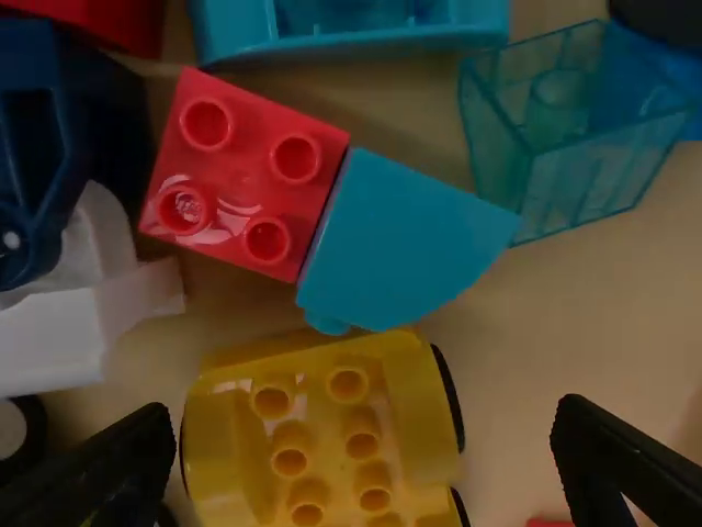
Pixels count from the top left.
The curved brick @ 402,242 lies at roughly 80mm from the camera.
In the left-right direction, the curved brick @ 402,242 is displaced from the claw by 7mm to the right.
